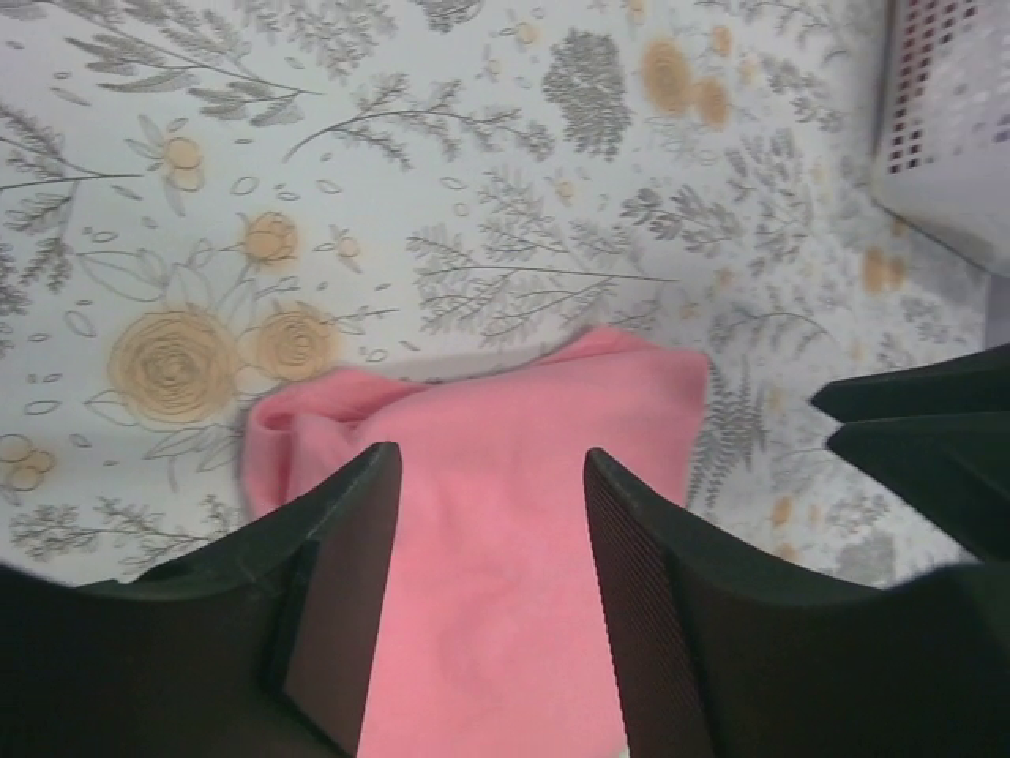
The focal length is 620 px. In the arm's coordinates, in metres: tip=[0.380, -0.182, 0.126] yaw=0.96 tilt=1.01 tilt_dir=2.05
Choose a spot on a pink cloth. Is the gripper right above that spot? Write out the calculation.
Pink cloth: at (493, 656)
Going straight down, the gripper lands at: (341, 429)
Offset right in the picture ≈ 0.069 m
Offset up in the picture ≈ -0.103 m
Picture right, in the arm's axes = (cos(yaw), sin(yaw)) = (cos(0.96), sin(0.96)) = (0.574, 0.819)
Picture up, in the arm's axes = (-sin(yaw), cos(yaw)) = (-0.819, 0.574)
Move = offset right · picture right + offset up · picture up = 0.069 · (0.574, 0.819) + (-0.103) · (-0.819, 0.574) = (0.124, -0.003) m
Goal = tip + move = (0.380, -0.182) + (0.124, -0.003) = (0.504, -0.185) m
Distance to move = √(0.124² + (-0.003)²) = 0.124 m
Lined up (within 0.02 m)? 0.124 ≥ 0.02, so no
